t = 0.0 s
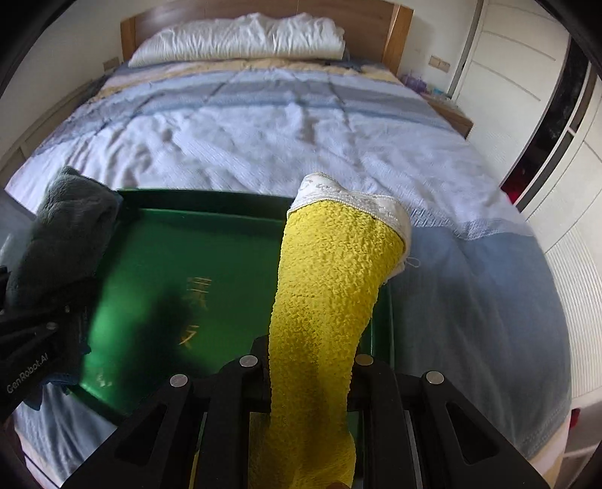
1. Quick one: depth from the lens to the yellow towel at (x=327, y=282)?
82 mm
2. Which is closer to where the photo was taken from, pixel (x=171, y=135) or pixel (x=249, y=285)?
pixel (x=249, y=285)
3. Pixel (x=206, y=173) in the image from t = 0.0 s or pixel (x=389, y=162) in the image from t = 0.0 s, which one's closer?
pixel (x=206, y=173) in the image from t = 0.0 s
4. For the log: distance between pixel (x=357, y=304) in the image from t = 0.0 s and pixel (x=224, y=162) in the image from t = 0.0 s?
256 mm
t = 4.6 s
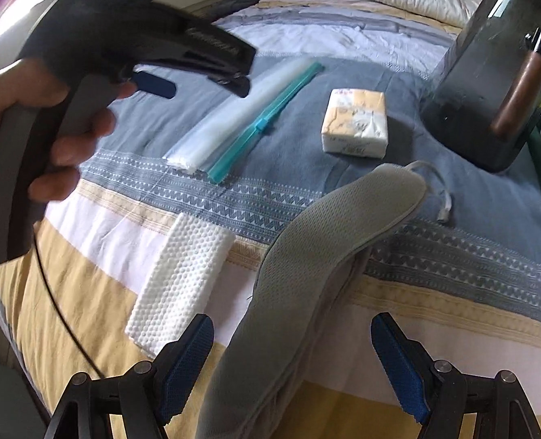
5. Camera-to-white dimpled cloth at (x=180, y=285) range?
140 mm
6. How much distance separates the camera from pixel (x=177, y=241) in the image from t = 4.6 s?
155 mm
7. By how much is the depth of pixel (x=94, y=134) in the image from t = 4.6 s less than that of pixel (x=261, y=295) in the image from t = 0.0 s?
57 mm
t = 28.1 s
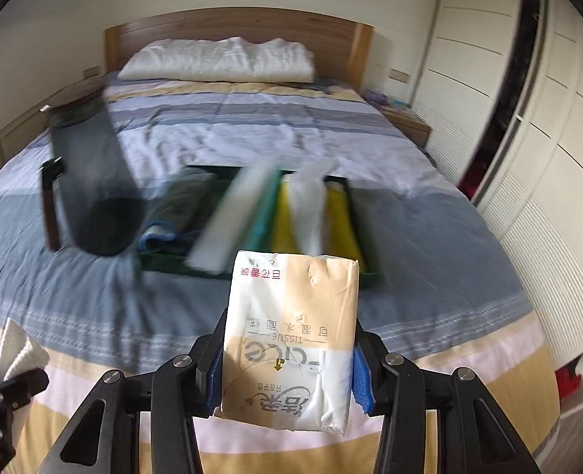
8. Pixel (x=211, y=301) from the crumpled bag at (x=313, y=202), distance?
197 mm
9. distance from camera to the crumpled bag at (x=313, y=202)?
366 mm
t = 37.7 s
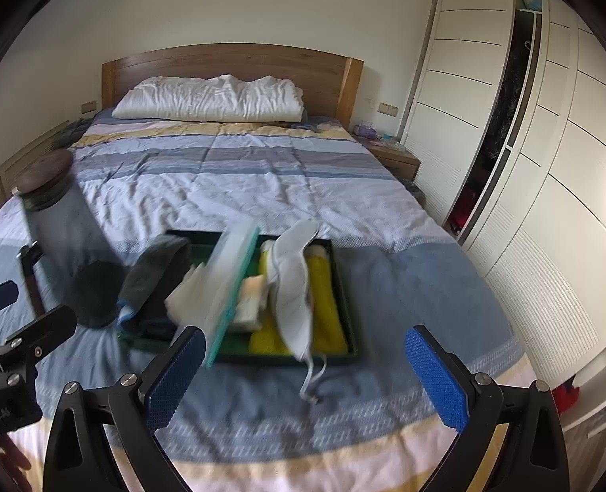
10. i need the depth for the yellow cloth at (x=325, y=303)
341 mm
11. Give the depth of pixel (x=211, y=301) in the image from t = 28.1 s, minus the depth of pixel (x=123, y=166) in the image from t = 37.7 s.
-364 mm
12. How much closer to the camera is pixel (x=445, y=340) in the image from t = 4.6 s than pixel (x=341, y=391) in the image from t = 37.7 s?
155 mm
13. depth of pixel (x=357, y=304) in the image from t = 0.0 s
80 mm
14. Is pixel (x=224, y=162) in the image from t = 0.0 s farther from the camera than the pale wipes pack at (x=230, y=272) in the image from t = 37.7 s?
no
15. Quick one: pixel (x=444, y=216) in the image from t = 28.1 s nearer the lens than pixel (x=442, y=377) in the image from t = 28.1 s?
no
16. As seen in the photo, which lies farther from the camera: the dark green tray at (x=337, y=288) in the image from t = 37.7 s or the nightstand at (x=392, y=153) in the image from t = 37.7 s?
the nightstand
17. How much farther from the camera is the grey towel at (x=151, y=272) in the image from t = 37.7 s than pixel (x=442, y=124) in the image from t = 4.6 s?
94 mm
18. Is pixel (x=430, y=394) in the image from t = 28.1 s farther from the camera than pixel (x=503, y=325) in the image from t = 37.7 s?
no
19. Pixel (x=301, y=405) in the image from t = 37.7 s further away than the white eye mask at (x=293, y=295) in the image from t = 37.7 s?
no
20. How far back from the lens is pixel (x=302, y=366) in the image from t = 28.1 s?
83 mm
